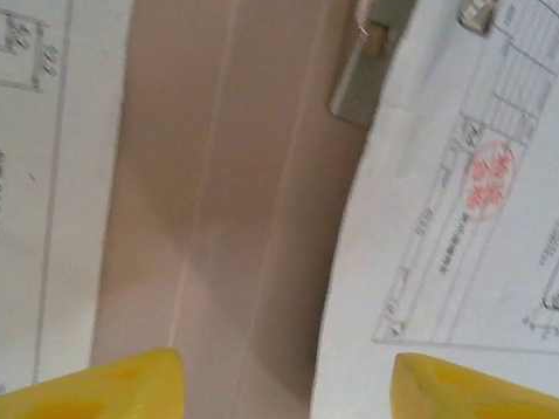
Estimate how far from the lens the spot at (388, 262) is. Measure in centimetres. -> approximately 13.9 centimetres
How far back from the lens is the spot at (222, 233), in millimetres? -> approximately 116 millimetres
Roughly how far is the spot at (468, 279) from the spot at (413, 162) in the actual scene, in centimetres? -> approximately 5.2 centimetres
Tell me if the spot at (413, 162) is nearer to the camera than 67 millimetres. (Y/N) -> N
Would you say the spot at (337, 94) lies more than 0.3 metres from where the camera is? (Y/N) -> N
